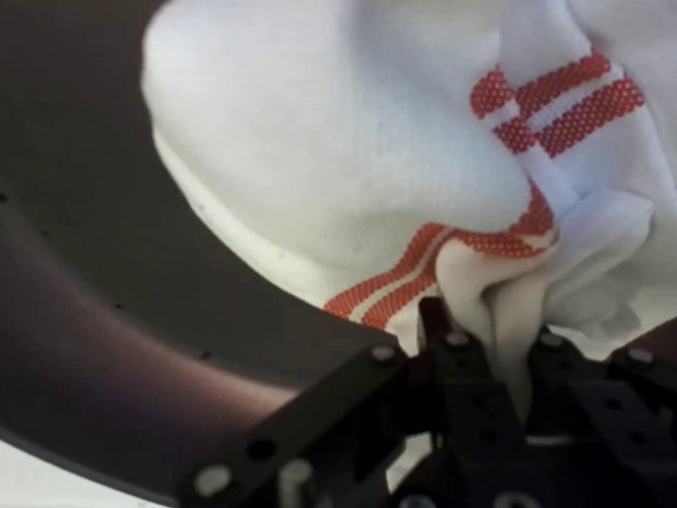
How far off is the towel at [319, 142] from whoever took this picture? Answer n/a if you can't see it.
Approximately 13.4 cm
How far is the dark pan at [80, 233] from me, looking through this camera? Answer n/a if you can't see it.
Approximately 22.3 cm
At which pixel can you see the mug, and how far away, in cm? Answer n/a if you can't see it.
n/a
Which is further into the scene, pixel [209, 432] or pixel [267, 53]?
Pixel [209, 432]
Quick one: depth of pixel [238, 327]?
Approximately 24.8 cm
